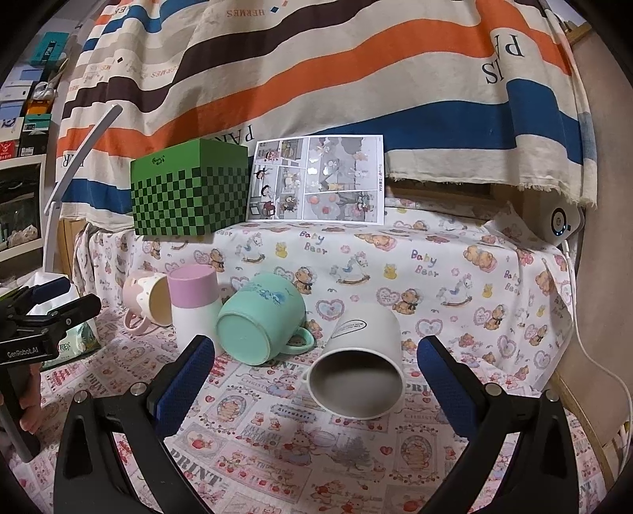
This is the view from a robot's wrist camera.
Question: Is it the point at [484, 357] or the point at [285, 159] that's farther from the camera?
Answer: point at [285, 159]

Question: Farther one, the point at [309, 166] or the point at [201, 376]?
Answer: point at [309, 166]

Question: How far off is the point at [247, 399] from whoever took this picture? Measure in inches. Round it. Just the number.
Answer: 8

